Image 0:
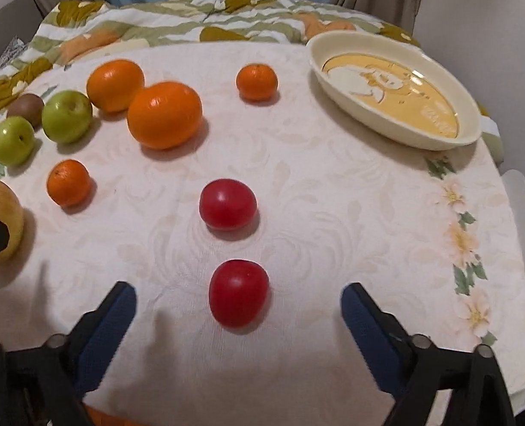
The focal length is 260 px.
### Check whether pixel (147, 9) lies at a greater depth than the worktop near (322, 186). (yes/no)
Yes.

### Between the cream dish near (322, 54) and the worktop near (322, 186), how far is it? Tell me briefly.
6.7 in or so.

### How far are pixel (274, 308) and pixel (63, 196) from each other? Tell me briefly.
That's roughly 6.3 in.

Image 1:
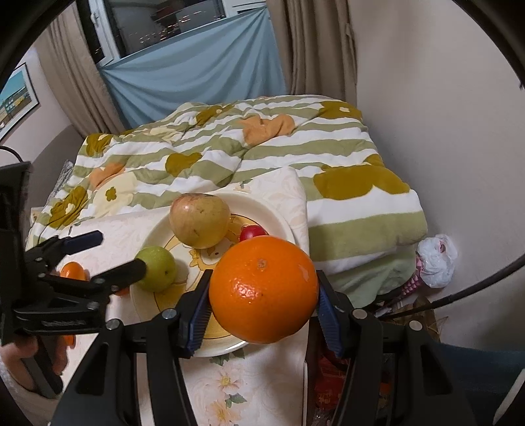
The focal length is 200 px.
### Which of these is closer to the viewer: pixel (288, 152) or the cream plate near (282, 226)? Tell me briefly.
The cream plate near (282, 226) is closer to the camera.

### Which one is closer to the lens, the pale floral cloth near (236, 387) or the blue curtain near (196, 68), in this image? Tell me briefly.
The nearer one is the pale floral cloth.

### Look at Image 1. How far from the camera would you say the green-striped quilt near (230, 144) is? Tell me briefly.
25.8 in or so.

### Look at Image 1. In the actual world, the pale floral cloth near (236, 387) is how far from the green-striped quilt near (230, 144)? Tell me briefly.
26.5 in or so.

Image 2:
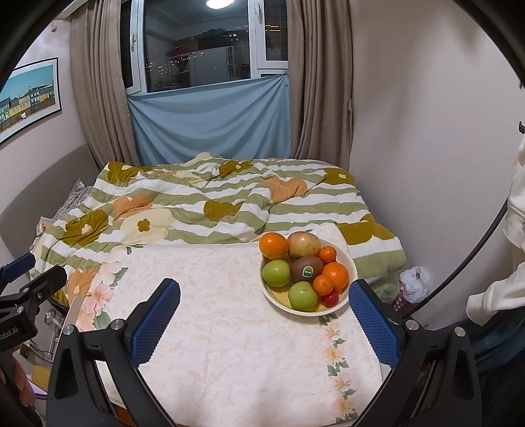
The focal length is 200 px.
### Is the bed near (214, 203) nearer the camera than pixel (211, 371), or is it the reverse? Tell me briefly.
The nearer one is pixel (211, 371).

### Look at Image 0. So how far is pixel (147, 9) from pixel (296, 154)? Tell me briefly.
37.3 in or so.

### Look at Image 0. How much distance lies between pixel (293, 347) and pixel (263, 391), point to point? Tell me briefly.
Around 1.1 in.

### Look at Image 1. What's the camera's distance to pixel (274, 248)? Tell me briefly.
Looks like 3.7 in.

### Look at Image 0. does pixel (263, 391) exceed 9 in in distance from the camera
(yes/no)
No.

